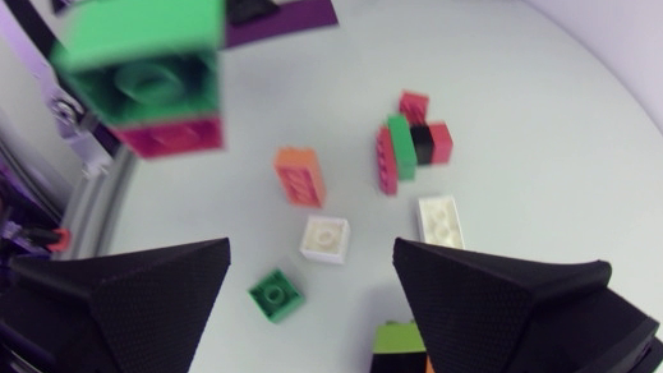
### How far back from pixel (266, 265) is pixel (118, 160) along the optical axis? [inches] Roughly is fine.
3 in

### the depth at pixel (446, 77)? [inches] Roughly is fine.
14 in

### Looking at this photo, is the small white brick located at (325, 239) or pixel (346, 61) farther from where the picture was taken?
Pixel (346, 61)

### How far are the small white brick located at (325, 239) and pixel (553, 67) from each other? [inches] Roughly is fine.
19 in

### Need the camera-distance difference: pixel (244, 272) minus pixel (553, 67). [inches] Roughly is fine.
-5 in

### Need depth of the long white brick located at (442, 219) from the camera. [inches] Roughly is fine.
9 in

